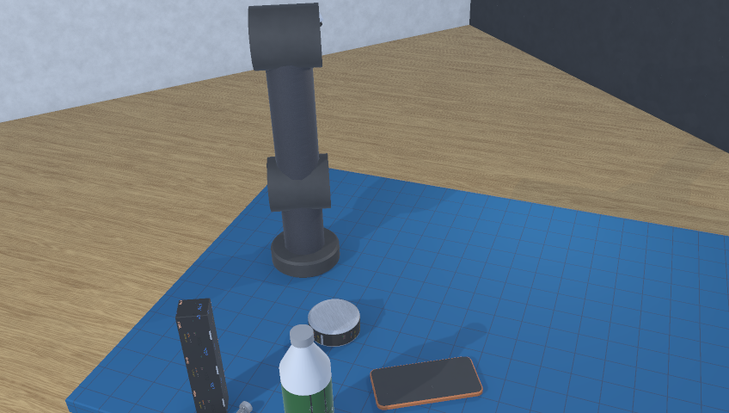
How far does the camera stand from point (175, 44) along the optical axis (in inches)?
159.05

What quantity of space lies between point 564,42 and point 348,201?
3.010m

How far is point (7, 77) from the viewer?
3712 mm

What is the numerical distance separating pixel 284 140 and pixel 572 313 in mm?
561

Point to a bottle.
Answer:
(306, 374)

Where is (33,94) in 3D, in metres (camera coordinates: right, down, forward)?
(-1.775, -0.601, 3.812)

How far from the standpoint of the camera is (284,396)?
93.3 centimetres

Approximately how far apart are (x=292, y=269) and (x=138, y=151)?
2.442 m

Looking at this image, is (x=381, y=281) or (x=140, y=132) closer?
(x=381, y=281)

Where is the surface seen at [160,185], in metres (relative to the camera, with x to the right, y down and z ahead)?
(-0.921, -0.095, 3.211)

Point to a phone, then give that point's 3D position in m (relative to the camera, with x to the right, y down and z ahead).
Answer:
(425, 383), at (0.091, 0.265, 1.067)

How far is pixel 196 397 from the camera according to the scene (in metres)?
1.009

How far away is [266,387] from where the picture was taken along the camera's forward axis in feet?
3.540

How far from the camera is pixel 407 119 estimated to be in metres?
3.710

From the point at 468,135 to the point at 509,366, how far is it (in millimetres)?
2525

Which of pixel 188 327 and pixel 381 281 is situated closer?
pixel 188 327

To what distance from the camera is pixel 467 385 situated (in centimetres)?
106.1

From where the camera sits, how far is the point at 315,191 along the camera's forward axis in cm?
121.7
